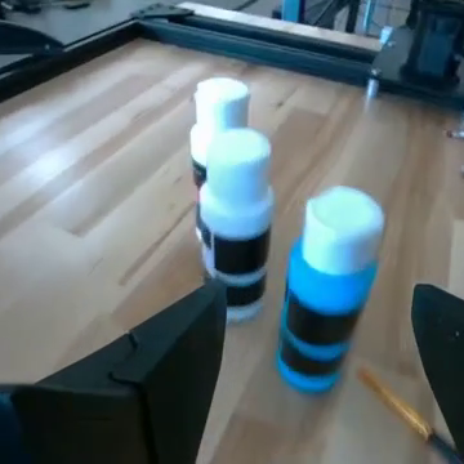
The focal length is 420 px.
Prompt: Width across the blue bottle, please.
(a) 3.1 cm (b) 6.6 cm
Response: a

Prompt: Say the depth of the blue bottle.
(a) 70.9 cm (b) 32.7 cm (c) 15.1 cm
Response: c

